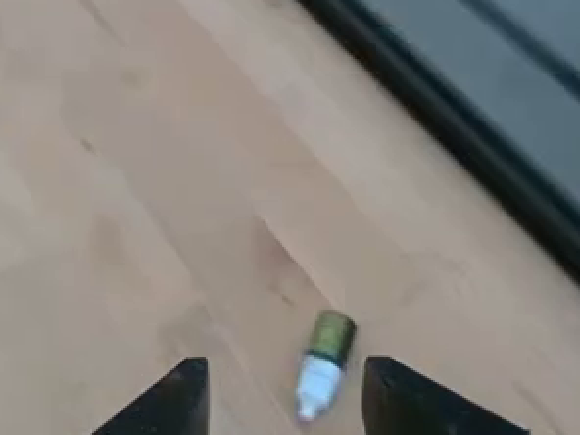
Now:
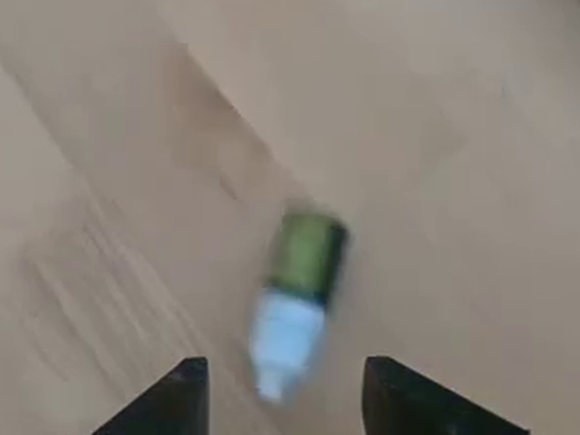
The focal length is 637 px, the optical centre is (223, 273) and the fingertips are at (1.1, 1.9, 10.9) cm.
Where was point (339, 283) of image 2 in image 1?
[351, 359]
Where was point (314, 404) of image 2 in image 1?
[333, 423]
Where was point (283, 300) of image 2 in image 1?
[317, 361]
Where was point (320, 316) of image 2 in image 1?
[339, 372]
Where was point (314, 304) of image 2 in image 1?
[336, 365]
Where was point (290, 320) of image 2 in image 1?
[321, 372]
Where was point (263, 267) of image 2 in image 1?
[306, 344]
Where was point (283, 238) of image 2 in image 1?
[318, 326]
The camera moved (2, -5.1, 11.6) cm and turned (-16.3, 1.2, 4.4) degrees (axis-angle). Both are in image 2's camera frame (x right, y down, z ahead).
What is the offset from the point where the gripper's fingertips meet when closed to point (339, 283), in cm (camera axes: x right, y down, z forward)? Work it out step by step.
Same point in image 1: (351, 359)
Lens distortion: small
With the camera's turn undone = (351, 359) rotated by (16.3, -1.2, -4.4) degrees = (337, 167)
Parallax in y = 167 - 283 = -116 px
Pixels from centre = 167 - 273 = -106 px
Depth = (focal length * move down - pixels from centre * move ahead) / parallax = (637 * (-5.1) - (-106) * 11.6) / (-116) = (-3248.7 - (-1229.6)) / (-116) = -2019.1 / (-116) = 17.4 cm
Right of the camera = (x - centre x) * depth / focal length = (339 - 223) * 17.4 / 637 = 3.2 cm
Down from the camera = (y - centre y) * depth / focal length = (283 - 273) * 17.4 / 637 = 0.3 cm
From the fingertips = (right, down, depth) - fingertips = (3.2, 0.3, 17.4) - (1.1, 1.9, 10.9) = (2.1, -1.6, 6.5) cm
Would closing now pinch that exact spot? no
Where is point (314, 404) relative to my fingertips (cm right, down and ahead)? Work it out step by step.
Same point in image 1: (333, 423)
Lens distortion: small
With the camera's turn undone = (333, 423) rotated by (16.3, -1.2, -4.4) degrees = (321, 231)
Parallax in y = 231 - 404 = -173 px
Pixels from centre = 231 - 273 = -42 px
Depth = (focal length * move down - pixels from centre * move ahead) / parallax = (637 * (-5.1) - (-42) * 11.6) / (-173) = (-3248.7 - (-487.2)) / (-173) = -2761.5 / (-173) = 16.0 cm
Right of the camera = (x - centre x) * depth / focal length = (314 - 223) * 16.0 / 637 = 2.3 cm
Down from the camera = (y - centre y) * depth / focal length = (404 - 273) * 16.0 / 637 = 3.3 cm
From the fingertips = (right, down, depth) - fingertips = (2.3, 3.3, 16.0) - (1.1, 1.9, 10.9) = (1.2, 1.4, 5.1) cm
Would closing now pinch that exact spot? no
